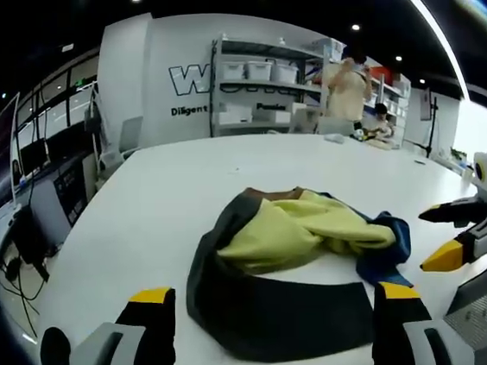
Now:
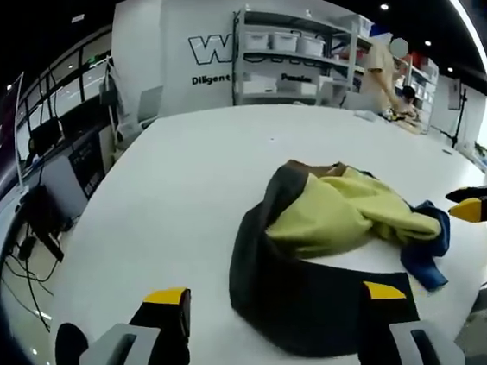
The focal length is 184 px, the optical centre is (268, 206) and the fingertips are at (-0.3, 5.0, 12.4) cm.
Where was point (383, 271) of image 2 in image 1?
[336, 282]
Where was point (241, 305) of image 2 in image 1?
[195, 316]
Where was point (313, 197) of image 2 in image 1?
[262, 219]
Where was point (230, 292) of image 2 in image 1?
[187, 305]
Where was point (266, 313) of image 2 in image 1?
[217, 322]
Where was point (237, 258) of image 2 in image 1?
[191, 274]
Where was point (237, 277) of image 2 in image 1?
[190, 292]
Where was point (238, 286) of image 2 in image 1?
[191, 300]
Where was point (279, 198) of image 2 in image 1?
[232, 223]
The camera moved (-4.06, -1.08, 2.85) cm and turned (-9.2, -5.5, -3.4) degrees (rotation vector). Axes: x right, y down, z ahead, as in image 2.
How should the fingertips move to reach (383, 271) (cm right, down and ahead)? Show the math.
In image 1: (336, 282)
Lens distortion: too large to triangulate
Depth: about 18.6 cm
Right of the camera: about 14.4 cm
Down from the camera: about 8.2 cm
Offset = (right, down, depth) - fingertips = (14.4, 8.2, 18.6) - (-0.3, 5.0, 12.4) = (14.7, 3.2, 6.2) cm
Would closing now pinch that exact spot? no
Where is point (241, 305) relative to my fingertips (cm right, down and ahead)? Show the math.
In image 1: (195, 316)
Lens distortion: too large to triangulate
Depth: about 14.6 cm
Right of the camera: about -2.4 cm
Down from the camera: about 8.9 cm
Offset = (right, down, depth) - fingertips = (-2.4, 8.9, 14.6) - (-0.3, 5.0, 12.4) = (-2.1, 3.9, 2.2) cm
Would closing now pinch that exact spot? no
